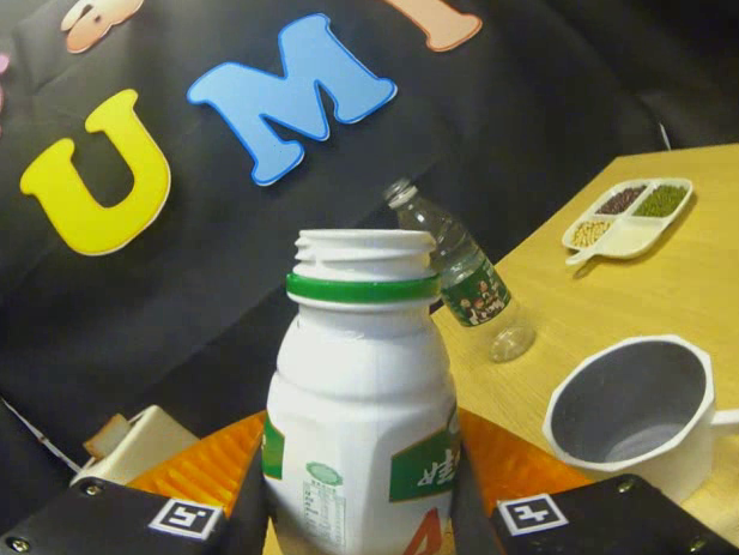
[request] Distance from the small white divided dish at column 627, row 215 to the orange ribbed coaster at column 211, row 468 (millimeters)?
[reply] Roughly 491 millimeters.
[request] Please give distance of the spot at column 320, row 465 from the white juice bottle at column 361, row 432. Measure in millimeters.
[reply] Looks like 17 millimeters.
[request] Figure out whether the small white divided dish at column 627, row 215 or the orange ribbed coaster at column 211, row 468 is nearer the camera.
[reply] the orange ribbed coaster
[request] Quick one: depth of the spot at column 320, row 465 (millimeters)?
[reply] 90 millimeters from the camera.
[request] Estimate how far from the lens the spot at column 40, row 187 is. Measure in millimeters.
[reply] 578 millimeters.
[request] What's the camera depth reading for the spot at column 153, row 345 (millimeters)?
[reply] The camera is 649 millimeters from the spot at column 153, row 345.
